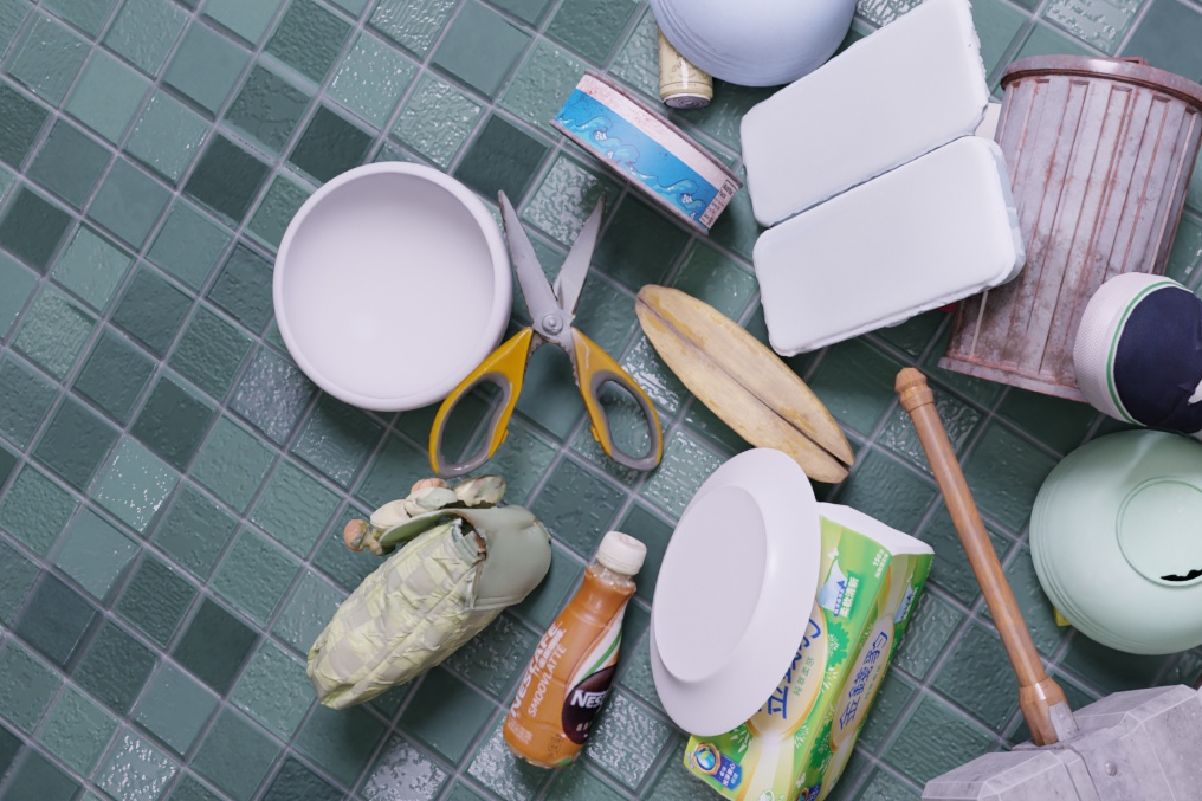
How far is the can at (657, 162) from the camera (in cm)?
73.4
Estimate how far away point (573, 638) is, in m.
0.74
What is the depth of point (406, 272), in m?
0.76
